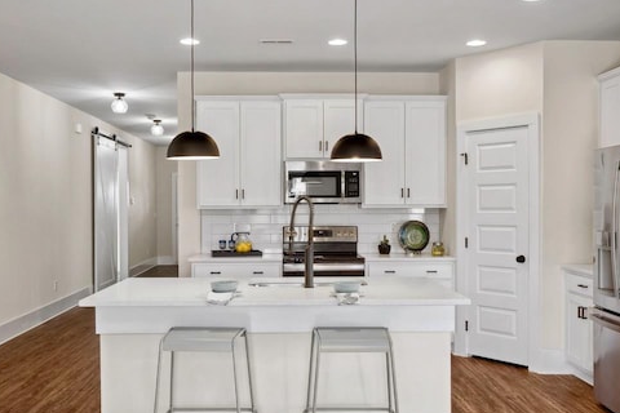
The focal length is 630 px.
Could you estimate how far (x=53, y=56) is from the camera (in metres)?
5.37

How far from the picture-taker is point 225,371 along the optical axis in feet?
11.0

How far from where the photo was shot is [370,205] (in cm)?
585

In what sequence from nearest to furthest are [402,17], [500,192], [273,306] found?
[273,306], [402,17], [500,192]

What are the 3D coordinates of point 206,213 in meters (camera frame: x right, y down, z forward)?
(-1.01, 0.07, 6.08)

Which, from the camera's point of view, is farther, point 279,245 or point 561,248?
point 279,245

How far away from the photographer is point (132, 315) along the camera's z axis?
3305 mm

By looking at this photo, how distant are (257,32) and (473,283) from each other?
9.14 ft

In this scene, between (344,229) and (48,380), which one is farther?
(344,229)

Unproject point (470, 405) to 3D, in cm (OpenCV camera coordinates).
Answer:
(108, 134, 421)

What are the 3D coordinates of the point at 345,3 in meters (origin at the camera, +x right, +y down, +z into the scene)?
(0.23, -1.31, 4.12)

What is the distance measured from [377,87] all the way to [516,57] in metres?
1.34

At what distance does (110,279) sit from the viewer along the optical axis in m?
9.40

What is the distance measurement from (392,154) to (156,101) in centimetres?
328

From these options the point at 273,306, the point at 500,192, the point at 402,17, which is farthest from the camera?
the point at 500,192

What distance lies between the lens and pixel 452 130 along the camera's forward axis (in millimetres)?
5727

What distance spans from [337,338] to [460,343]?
291 centimetres

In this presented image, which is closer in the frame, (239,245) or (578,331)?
(578,331)

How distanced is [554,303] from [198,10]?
3.51 metres

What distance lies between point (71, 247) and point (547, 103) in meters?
5.75

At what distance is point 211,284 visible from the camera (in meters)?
3.64

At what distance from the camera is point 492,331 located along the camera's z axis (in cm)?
538

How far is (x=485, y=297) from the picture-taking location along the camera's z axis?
17.8ft
